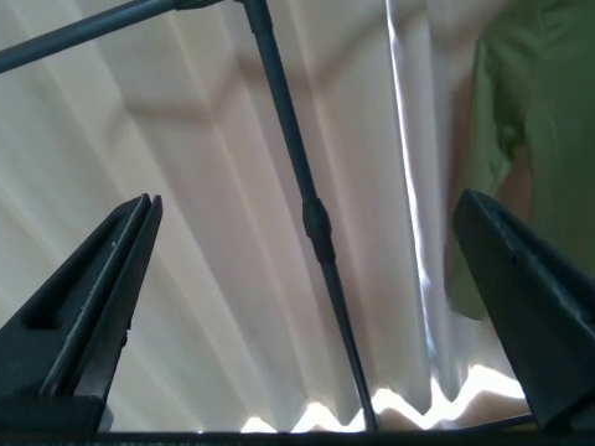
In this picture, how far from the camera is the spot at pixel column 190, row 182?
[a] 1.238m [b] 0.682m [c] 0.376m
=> [b] 0.682m
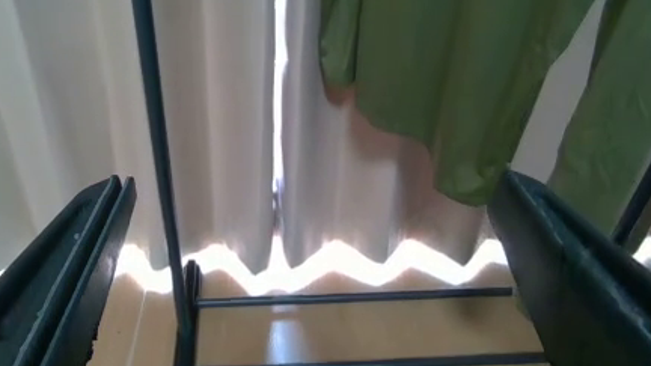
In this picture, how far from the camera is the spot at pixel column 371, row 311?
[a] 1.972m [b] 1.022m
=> [b] 1.022m
